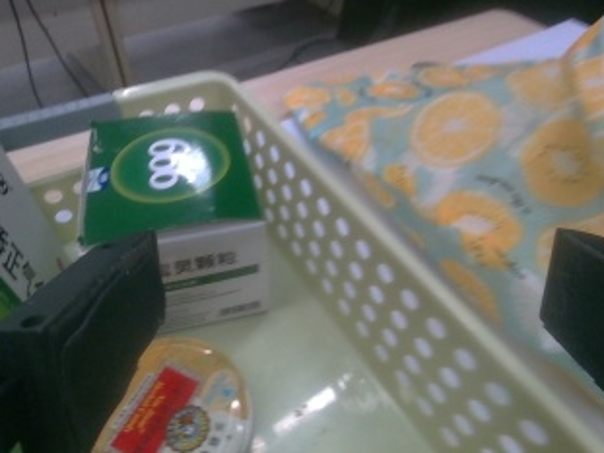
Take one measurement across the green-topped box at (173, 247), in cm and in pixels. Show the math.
Physical size ≈ 10.9 cm
Edge pixels: (162, 117), (181, 328)
Size in pixels = √((181 - 162)² + (328 - 117)²) = 212 px
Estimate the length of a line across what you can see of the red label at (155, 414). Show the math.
Physical size ≈ 1.5 cm
Edge pixels: (138, 402), (167, 422)
Size in pixels = √((167 - 138)² + (422 - 402)²) = 35 px
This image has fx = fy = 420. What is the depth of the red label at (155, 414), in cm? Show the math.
Distance = focal length · physical size / size in pixels = 420 · 1.5 / 35 = 18.0 cm
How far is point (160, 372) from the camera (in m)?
0.18
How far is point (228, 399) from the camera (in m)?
0.18
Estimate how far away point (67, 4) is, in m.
1.16
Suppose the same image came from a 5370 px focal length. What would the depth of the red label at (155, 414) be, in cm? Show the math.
Distance = focal length · physical size / size in pixels = 5370 · 1.5 / 35 = 230.1 cm
